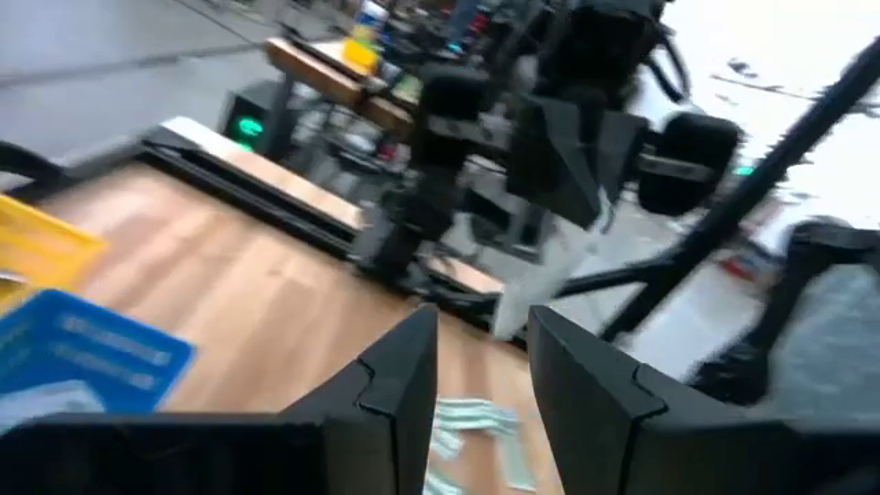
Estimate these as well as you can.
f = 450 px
Compared with the jaws, is the blue bin at [69, 341] on the left or the right?
left
Figure out whether the yellow bin at [50, 252] lies left or right of the hand.
left
Per the end effector's camera, does it need to go up or down to point at the blue bin at [69, 341]?
down
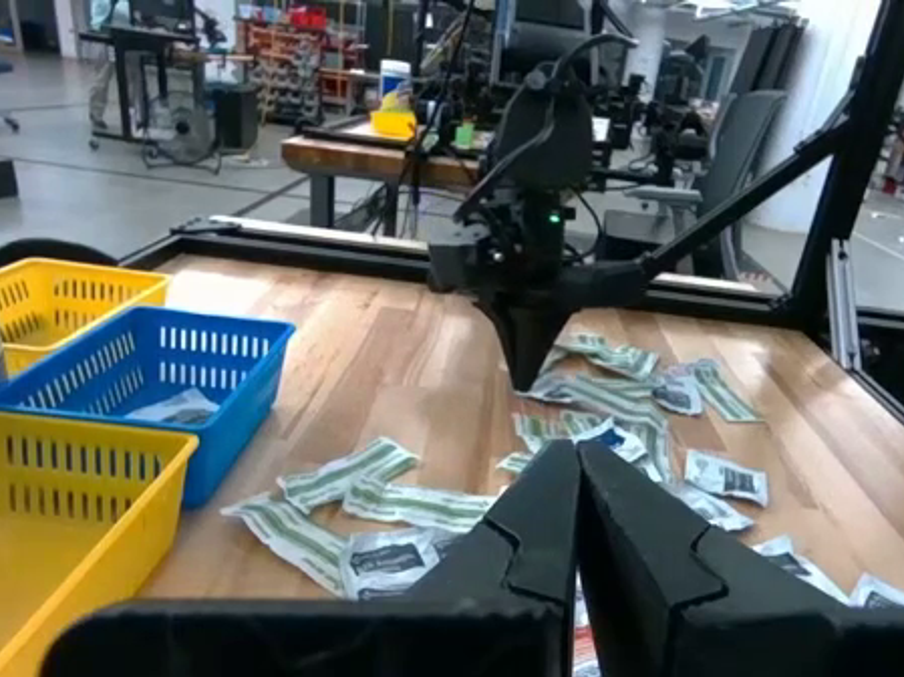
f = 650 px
Compared with the jaws, is the yellow bin at [25, 502] on the left or the right?
left
Figure out whether the pale green-and-white strip packet at [317, 486] lies left or right of the hand.
left
Per the end effector's camera, does it need to go up or down to point at the yellow bin at [25, 502]?
down
